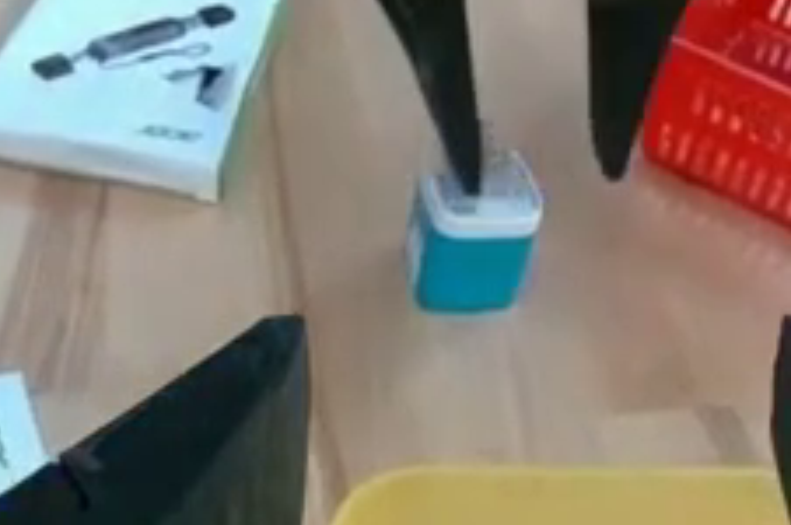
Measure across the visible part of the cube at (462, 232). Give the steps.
True size ≈ 3.6 cm
Edges: (411, 232), (537, 232)
Apparent size = 537 - 411 = 126 px
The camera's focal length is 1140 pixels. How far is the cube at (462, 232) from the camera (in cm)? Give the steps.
Distance from the camera = focal length * true size / apparent size = 1140 * 3.6 / 126 = 32.6 cm
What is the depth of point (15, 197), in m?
0.343
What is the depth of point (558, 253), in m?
0.369
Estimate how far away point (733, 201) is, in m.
0.402
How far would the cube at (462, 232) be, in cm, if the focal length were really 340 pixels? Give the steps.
Distance from the camera = focal length * true size / apparent size = 340 * 3.6 / 126 = 9.7 cm
